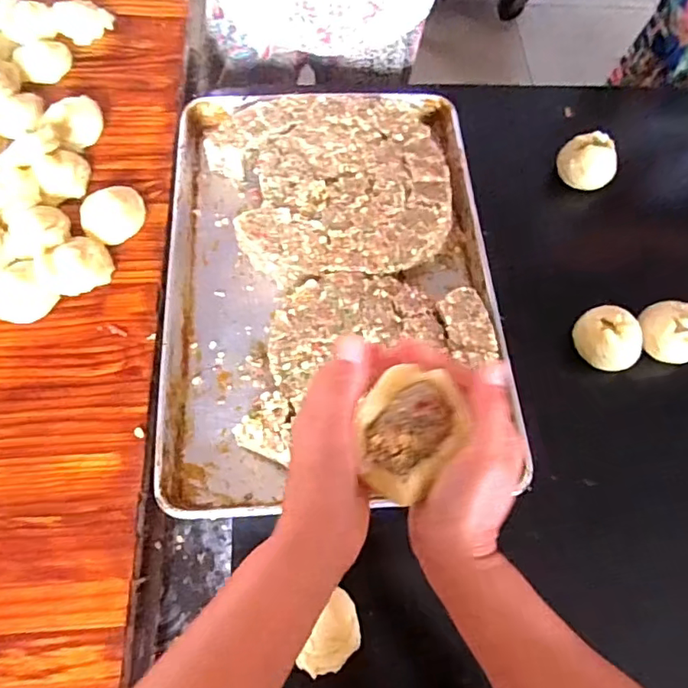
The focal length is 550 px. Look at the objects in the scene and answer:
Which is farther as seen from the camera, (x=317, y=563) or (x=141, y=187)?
(x=141, y=187)

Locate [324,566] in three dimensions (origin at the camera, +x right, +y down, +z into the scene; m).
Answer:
(-0.011, 0.125, 0.306)

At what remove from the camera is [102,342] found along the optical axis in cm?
65.4

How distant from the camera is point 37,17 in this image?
85.1 cm

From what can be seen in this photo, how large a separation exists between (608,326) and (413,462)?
43.4 cm

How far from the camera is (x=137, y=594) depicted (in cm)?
55.7

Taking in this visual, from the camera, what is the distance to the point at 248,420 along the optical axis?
0.586 m

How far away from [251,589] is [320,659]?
12.24 inches

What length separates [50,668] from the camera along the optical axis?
504 mm

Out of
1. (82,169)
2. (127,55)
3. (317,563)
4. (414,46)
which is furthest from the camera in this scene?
(414,46)

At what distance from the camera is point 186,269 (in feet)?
2.381

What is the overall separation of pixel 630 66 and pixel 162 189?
3.785 feet

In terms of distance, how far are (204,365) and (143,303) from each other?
0.106 m

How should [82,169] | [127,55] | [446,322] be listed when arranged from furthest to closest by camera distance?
[127,55], [82,169], [446,322]

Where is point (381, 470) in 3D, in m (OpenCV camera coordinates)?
(0.023, 0.080, 0.346)

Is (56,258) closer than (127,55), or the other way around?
(56,258)

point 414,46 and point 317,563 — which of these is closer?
point 317,563

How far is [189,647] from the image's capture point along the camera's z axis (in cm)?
27.8

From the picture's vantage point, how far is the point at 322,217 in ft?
2.330

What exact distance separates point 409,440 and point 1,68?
2.782ft

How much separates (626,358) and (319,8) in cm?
65.8

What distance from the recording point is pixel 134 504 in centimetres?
57.1

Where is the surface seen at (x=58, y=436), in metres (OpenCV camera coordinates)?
(-0.312, 0.101, 0.598)
